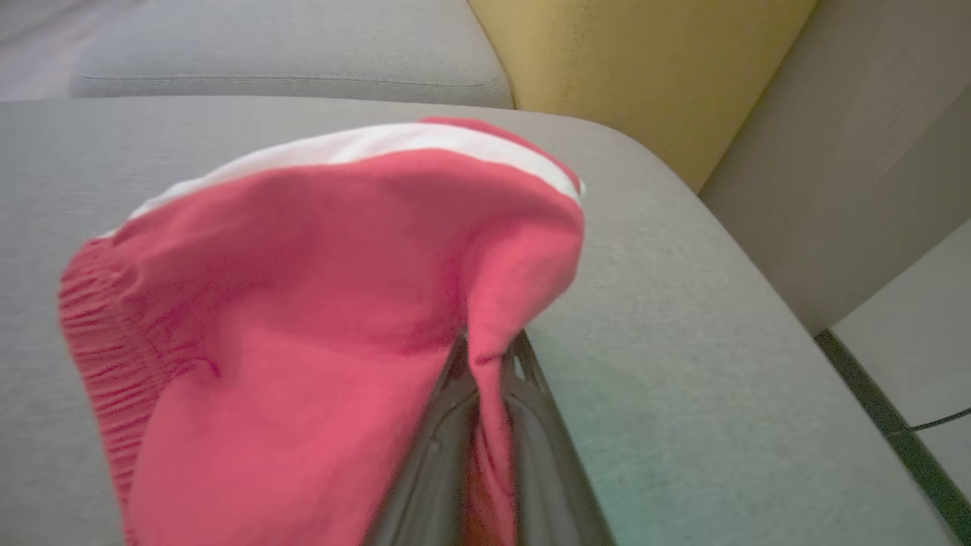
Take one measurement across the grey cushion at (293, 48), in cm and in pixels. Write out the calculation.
True size ≈ 51.8 cm
Endpoints: (95, 43), (494, 54)
Size in the image = √((494 - 95)² + (54 - 43)²) = 399 px
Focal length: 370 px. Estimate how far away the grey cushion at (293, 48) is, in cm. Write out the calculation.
Depth = focal length · true size / size in the image = 370 · 51.8 / 399 = 48.0 cm
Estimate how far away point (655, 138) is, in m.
0.489
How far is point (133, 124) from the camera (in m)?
0.255
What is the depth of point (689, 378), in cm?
18.8
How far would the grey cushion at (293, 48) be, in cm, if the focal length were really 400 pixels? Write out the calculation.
Depth = focal length · true size / size in the image = 400 · 51.8 / 399 = 51.9 cm
